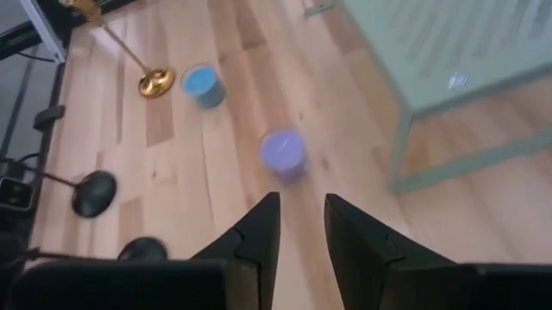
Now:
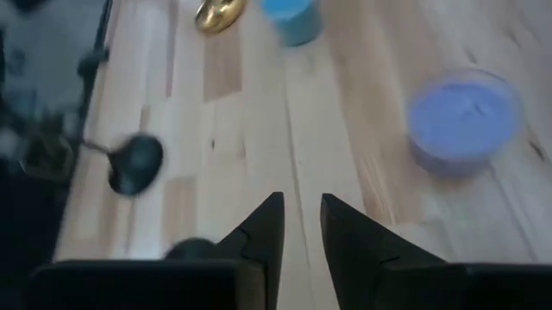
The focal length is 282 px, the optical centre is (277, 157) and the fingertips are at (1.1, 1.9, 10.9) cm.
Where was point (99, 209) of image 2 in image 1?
[63, 230]
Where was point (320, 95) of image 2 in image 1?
[223, 140]
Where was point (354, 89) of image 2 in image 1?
[243, 136]
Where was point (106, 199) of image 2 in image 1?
[69, 222]
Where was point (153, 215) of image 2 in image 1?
[111, 229]
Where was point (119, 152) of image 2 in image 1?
[82, 184]
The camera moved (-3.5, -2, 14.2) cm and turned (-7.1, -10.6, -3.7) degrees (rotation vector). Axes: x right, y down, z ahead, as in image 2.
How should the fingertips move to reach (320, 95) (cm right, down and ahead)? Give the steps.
Same point in image 1: (223, 140)
Lens distortion: small
Without the rotation = (223, 140) rotated by (7.1, 10.6, 3.7) degrees = (278, 103)
Disparity in x = 278 − 320 = -42 px
Pixels from centre = 278 − 277 = 1 px
Depth = (focal length × move right − pixels from centre × move ahead) ÷ disparity = (282 × (-3.5) − 1 × 14.2) ÷ (-42) = (-987 − 14.2) ÷ (-42) = -1001.2 ÷ (-42) = 23.8 cm
Right of the camera = (x − centre x) × depth ÷ focal length = (320 − 277) × 23.8 ÷ 282 = 3.6 cm
Down from the camera = (y − centre y) × depth ÷ focal length = (95 − 157) × 23.8 ÷ 282 = -5.2 cm
Offset = (right, down, depth) − fingertips = (3.6, -5.2, 23.8) − (1.1, 1.9, 10.9) = (2.5, -7.1, 12.9) cm
Would the fingertips close on that exact spot? no
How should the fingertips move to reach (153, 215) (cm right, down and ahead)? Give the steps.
Same point in image 1: (111, 229)
Lens distortion: small
Without the rotation = (111, 229) rotated by (7.1, 10.6, 3.7) degrees = (175, 180)
Disparity in y = 180 − 215 = -35 px
Pixels from centre = 180 − 157 = 23 px
Depth = (focal length × move down − pixels from centre × move ahead) ÷ disparity = (282 × (-2) − 23 × 14.2) ÷ (-35) = (-564 − 326.6) ÷ (-35) = -890.6 ÷ (-35) = 25.4 cm
Right of the camera = (x − centre x) × depth ÷ focal length = (153 − 277) × 25.4 ÷ 282 = -11.2 cm
Down from the camera = (y − centre y) × depth ÷ focal length = (215 − 157) × 25.4 ÷ 282 = 5.2 cm
Offset = (right, down, depth) − fingertips = (-11.2, 5.2, 25.4) − (1.1, 1.9, 10.9) = (-12.3, 3.3, 14.5) cm
Would the fingertips close on that exact spot? no
